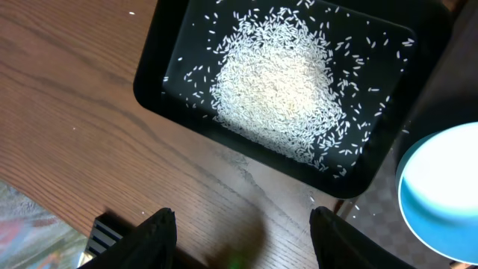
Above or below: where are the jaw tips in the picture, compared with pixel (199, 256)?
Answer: In the picture, the jaw tips are above pixel (199, 256).
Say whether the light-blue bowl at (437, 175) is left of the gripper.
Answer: No
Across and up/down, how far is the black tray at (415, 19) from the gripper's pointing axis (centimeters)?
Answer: You'd move 16.0 centimeters right and 7.1 centimeters up.
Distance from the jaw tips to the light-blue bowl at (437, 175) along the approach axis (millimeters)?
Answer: About 128 millimeters.
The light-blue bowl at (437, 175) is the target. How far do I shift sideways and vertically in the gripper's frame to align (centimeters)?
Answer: Move 19.7 centimeters right and 7.0 centimeters down.
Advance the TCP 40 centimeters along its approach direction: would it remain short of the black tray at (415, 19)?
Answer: No
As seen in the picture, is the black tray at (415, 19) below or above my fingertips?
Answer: The black tray at (415, 19) appears above the fingertips in the picture.
